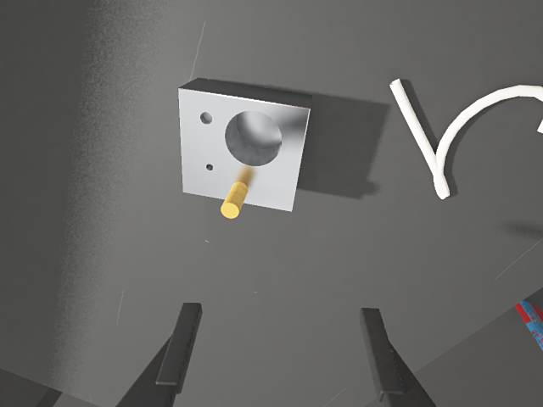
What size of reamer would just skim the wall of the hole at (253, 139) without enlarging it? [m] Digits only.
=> 0.035
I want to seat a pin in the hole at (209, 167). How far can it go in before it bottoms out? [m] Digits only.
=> 0.005
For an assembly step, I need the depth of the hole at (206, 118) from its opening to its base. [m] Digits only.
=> 0.006
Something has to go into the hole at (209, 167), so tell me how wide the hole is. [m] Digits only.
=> 0.005
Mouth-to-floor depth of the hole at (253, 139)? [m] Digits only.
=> 0.029
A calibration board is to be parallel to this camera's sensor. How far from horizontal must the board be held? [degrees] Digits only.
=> 33
